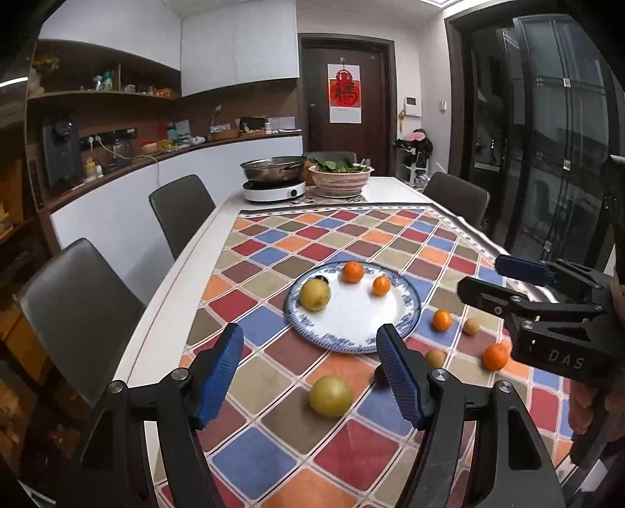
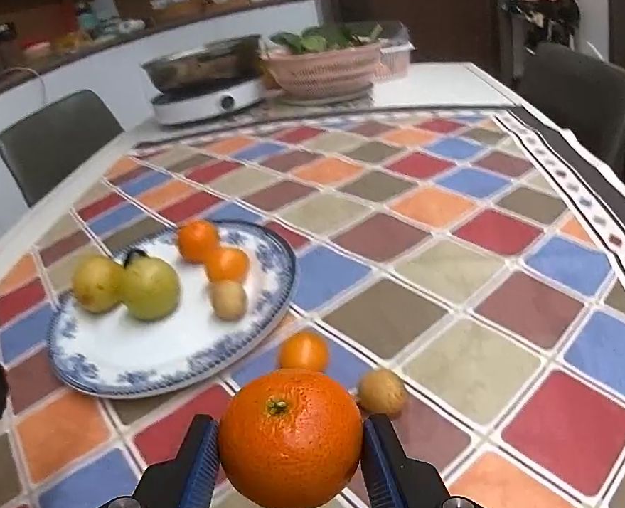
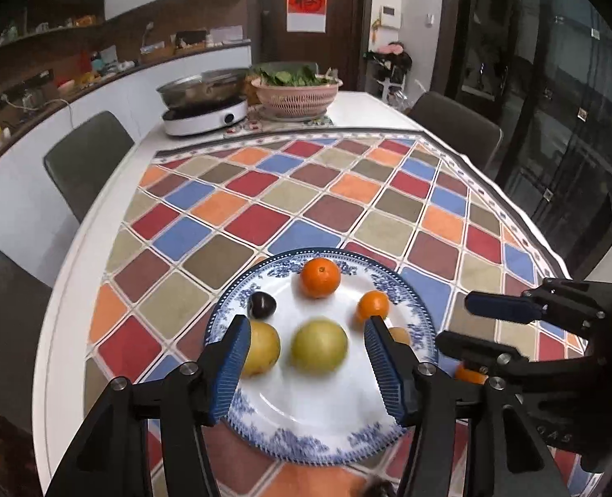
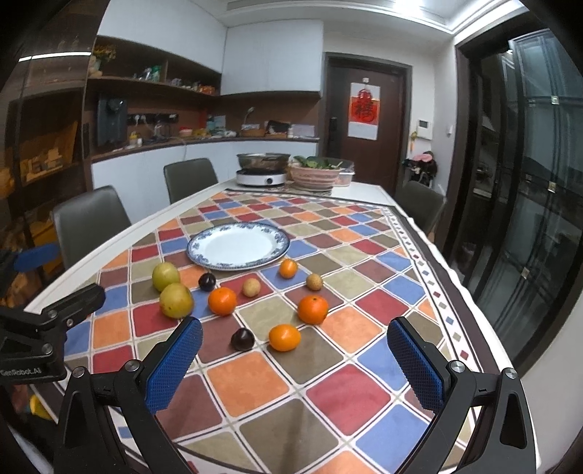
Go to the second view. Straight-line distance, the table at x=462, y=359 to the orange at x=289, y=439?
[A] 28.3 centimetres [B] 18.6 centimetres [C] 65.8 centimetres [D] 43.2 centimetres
B

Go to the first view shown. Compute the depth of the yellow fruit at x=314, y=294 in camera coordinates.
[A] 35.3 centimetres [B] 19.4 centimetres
A

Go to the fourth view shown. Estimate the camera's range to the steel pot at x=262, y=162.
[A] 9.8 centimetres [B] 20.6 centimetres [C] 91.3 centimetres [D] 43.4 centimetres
C

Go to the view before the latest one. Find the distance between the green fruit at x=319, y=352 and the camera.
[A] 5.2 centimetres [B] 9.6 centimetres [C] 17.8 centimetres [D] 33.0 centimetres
C

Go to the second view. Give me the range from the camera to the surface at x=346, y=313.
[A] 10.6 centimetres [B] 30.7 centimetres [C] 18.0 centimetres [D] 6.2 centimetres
B

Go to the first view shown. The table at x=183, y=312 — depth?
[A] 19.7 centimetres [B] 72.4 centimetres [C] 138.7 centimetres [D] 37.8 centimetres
D

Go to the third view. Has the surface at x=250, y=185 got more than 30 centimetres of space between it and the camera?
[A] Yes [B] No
A

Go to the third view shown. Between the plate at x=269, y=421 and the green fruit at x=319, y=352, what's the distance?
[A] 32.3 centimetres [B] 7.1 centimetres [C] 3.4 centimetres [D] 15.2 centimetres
B

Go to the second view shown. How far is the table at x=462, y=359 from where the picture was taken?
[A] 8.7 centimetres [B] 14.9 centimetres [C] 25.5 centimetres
C

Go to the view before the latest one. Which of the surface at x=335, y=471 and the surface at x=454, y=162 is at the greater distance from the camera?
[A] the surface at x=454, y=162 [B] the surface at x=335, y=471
A

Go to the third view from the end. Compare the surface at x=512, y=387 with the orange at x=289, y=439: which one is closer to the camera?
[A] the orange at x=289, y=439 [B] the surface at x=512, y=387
A

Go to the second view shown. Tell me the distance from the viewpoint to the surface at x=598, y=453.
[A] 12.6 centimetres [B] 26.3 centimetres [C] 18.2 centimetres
C

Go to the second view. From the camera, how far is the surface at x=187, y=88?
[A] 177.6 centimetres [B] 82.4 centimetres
B

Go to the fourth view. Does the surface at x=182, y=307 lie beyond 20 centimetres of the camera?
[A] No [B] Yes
B

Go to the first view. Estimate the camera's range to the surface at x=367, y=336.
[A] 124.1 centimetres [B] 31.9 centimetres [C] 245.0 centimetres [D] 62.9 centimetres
B

